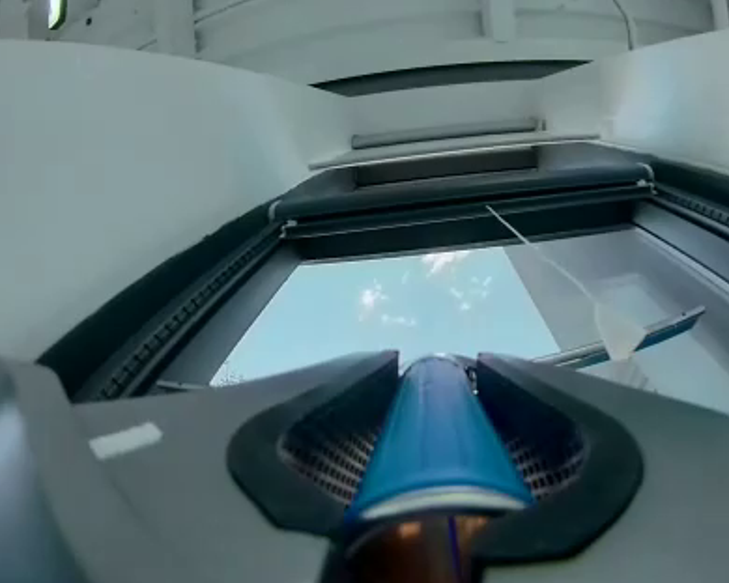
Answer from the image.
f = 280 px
Q1. How much farther into the scene does the point at (x=357, y=43) lie than the point at (x=563, y=51)?
A1. approx. 34.6 centimeters

Q2. Nearer to camera: the point at (x=260, y=114), or the point at (x=548, y=113)?
A2. the point at (x=260, y=114)

Q3. Quick one: depth of the point at (x=584, y=10)?
A3. approx. 66.6 centimeters

